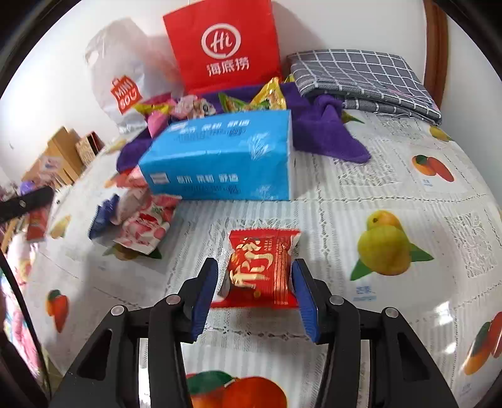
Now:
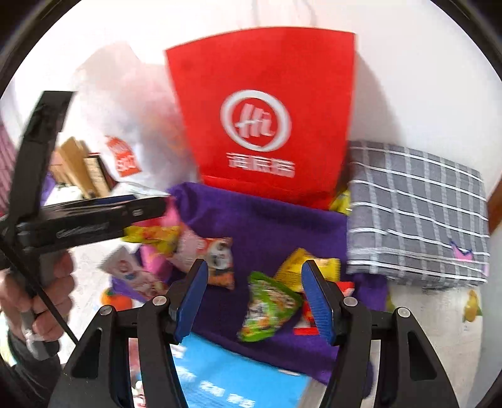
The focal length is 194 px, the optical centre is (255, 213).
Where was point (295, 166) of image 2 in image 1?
[248, 59]
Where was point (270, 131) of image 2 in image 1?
[230, 43]
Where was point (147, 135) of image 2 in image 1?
[149, 68]
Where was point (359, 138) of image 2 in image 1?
[292, 52]
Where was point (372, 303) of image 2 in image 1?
[324, 98]
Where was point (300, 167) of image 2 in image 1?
[251, 59]
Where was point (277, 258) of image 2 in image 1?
hidden
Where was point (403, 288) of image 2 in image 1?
[356, 111]
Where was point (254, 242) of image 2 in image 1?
hidden
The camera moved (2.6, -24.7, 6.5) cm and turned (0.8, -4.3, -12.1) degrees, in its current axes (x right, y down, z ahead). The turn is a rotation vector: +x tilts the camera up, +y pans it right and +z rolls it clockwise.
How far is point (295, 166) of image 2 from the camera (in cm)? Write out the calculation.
In image 1: (248, 59)
Lens distortion: too large to triangulate
Estimated depth ≈ 24.8 cm
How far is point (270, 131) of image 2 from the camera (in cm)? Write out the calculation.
In image 1: (230, 43)
Lens distortion: too large to triangulate
Estimated depth ≈ 22.0 cm
